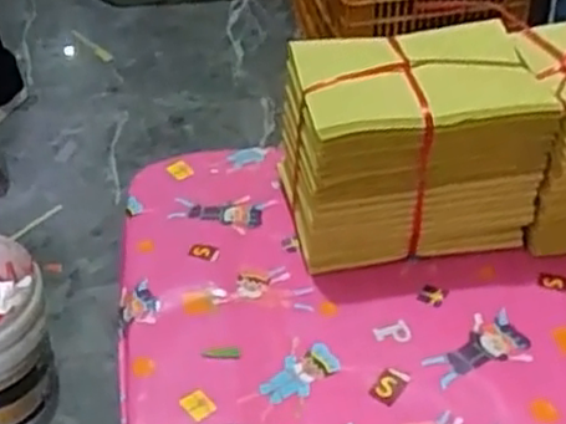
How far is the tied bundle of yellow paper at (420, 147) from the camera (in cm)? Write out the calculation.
Opposite edges: (282, 127), (559, 127)
Physical span ≈ 21.0 cm
Span in pixels = 559 - 282 = 277 px
Focal length ≈ 850 px
Depth = focal length · physical span / span in pixels = 850 · 21.0 / 277 = 64.4 cm
